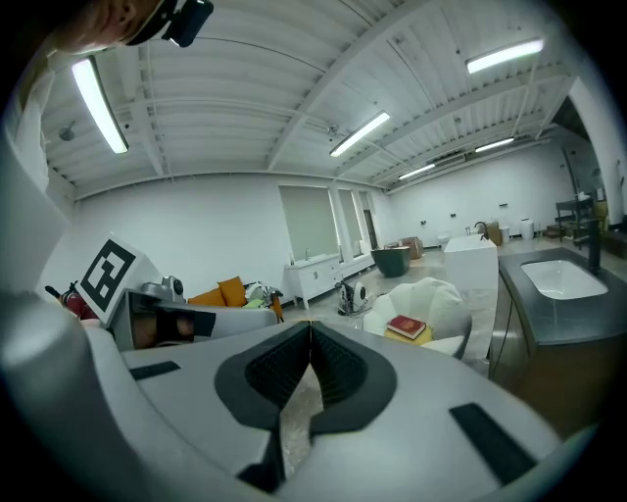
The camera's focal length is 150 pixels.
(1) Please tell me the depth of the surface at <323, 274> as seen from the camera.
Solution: 283.1 centimetres
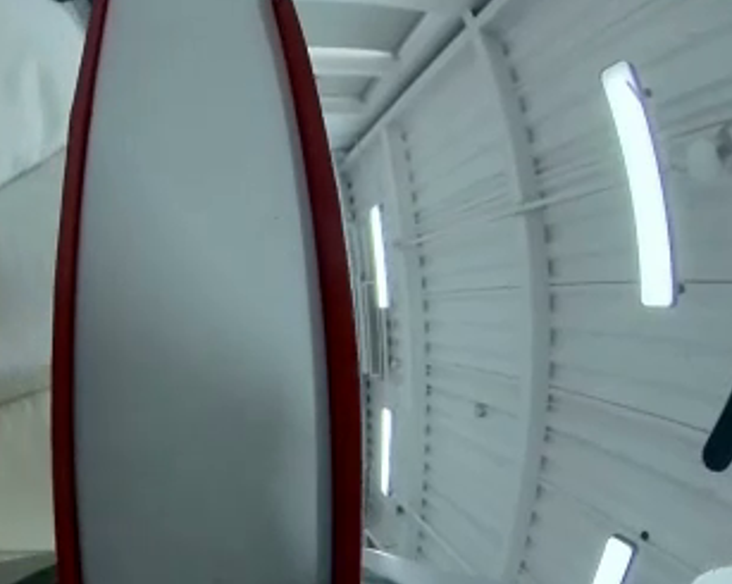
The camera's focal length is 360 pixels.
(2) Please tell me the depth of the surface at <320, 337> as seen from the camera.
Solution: 7.7 centimetres
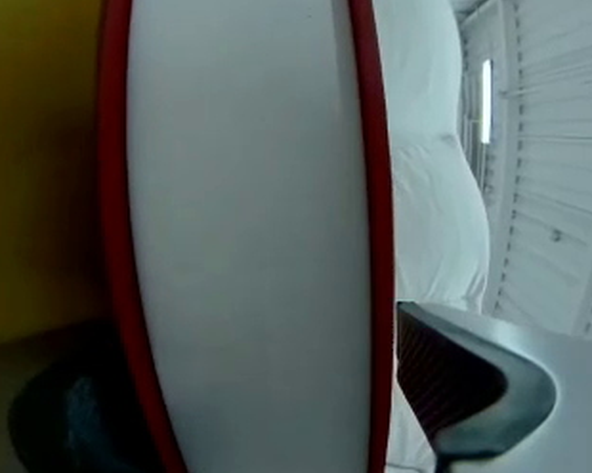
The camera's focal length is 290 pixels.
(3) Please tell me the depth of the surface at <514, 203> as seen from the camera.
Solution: 343.7 centimetres
